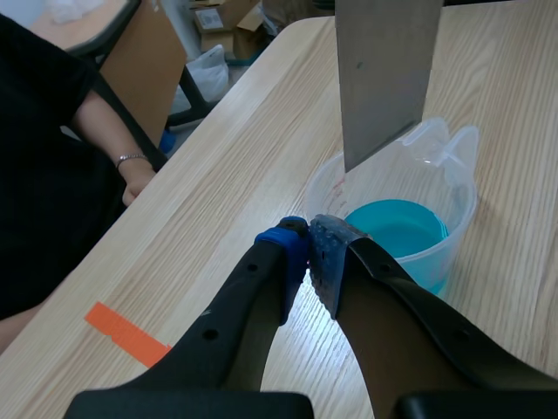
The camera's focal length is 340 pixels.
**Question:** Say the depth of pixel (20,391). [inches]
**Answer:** That's 11.6 inches.

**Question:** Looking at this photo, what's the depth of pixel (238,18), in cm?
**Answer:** Somewhere near 187.4 centimeters.

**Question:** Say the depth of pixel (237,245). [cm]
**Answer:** The depth is 31.9 centimeters.

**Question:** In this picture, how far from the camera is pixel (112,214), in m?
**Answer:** Roughly 0.563 meters from the viewpoint.

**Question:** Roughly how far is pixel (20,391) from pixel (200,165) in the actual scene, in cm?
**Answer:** Approximately 27.6 centimeters.

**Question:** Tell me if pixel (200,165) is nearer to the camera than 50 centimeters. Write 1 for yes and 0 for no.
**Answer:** 1

